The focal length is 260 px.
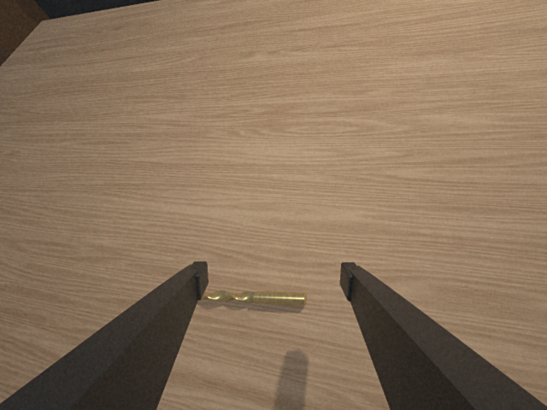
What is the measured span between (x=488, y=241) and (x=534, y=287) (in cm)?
3.2

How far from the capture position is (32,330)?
0.21 metres

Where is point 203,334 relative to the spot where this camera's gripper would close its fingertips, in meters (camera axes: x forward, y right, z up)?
(0.045, -0.048, -0.054)

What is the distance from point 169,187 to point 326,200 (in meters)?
0.15

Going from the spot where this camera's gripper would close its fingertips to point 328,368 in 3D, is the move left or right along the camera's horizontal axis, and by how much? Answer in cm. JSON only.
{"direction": "right", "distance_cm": 3.3}

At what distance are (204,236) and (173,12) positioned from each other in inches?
15.54

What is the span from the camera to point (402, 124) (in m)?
0.22

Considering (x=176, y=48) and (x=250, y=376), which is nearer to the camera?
(x=250, y=376)

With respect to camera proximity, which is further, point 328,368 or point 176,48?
point 176,48

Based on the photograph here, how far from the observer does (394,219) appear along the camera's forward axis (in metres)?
0.18

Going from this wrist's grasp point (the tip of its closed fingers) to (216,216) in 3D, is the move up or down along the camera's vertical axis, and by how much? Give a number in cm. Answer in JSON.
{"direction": "up", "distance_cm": 2.5}

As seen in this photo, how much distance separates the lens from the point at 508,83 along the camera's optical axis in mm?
216

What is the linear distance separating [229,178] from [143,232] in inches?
3.52

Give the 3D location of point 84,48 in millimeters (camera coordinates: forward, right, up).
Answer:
(412, -305, 253)

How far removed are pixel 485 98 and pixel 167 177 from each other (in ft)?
0.95

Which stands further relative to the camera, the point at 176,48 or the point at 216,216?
the point at 176,48

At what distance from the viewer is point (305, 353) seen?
159 millimetres

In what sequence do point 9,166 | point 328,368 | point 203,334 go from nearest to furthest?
point 328,368, point 203,334, point 9,166

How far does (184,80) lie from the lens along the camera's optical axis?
31.5 centimetres

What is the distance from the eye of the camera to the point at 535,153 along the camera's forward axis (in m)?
0.18

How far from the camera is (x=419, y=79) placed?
0.781 ft

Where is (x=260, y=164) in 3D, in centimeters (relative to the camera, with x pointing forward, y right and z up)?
(23.2, -1.2, 3.7)

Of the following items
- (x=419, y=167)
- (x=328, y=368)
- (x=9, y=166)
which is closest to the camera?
(x=328, y=368)

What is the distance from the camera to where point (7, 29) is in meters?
1.37

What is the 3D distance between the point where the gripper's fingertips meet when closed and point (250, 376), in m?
0.08

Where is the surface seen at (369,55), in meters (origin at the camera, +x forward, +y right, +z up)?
(0.266, 0.100, 0.156)

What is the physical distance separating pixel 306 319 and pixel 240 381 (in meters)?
0.06
